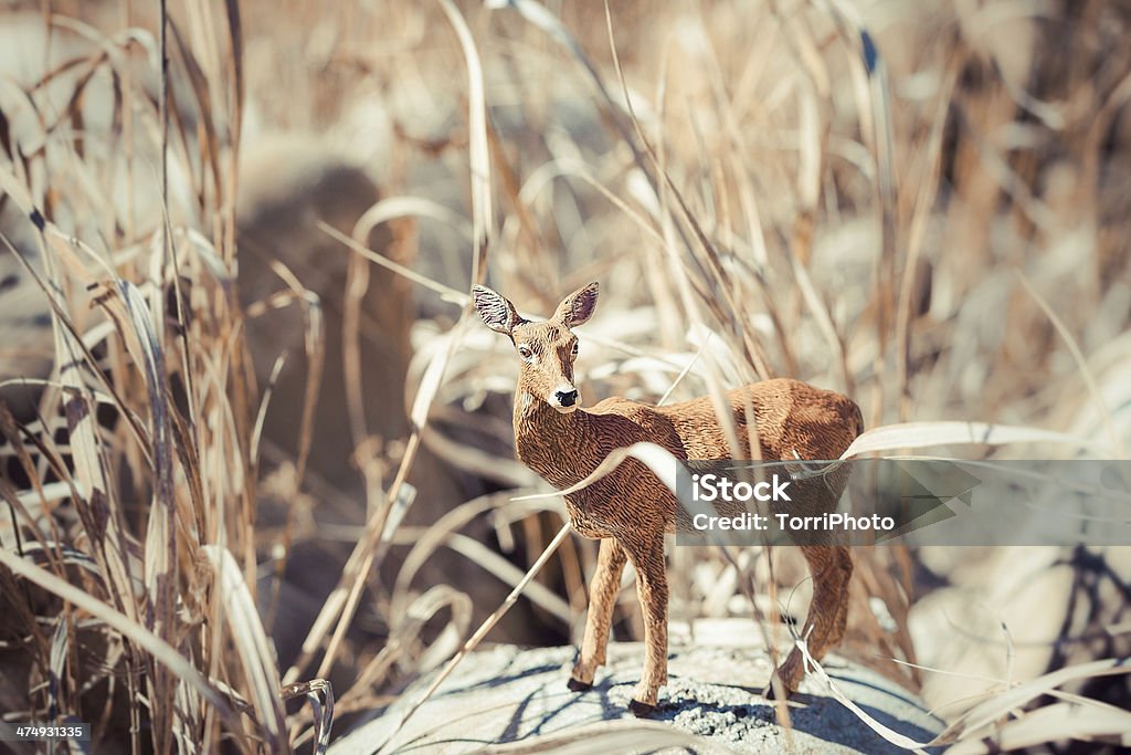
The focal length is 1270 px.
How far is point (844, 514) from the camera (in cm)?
26.0
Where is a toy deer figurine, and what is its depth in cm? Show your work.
Location: (643, 493)
Endpoints: (473, 293), (836, 643)
Apparent span = sqrt((836 - 473)**2 + (643 - 293)**2) = 504 px
True span ~ 10.0 cm
Depth = focal length * true span / apparent span = 1270 * 10.0 / 504 = 25.2 cm
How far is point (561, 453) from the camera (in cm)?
24.4
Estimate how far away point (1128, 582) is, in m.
0.332
